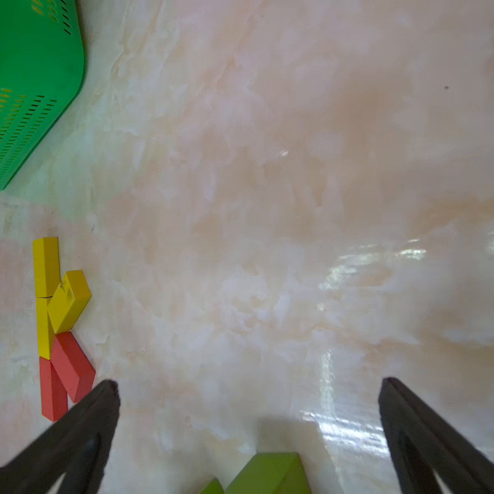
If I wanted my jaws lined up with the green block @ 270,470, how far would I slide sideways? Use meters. Right: 0.013 m.
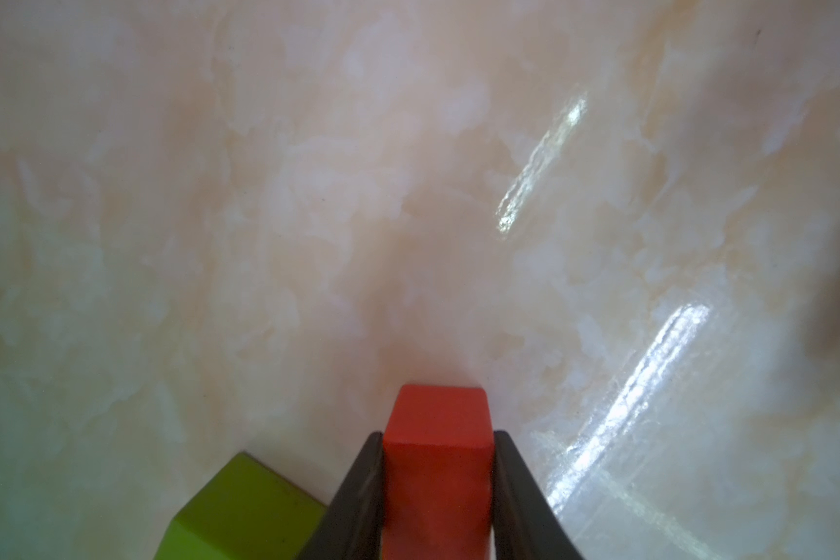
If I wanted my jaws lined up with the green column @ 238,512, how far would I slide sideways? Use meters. Left: 0.064 m.
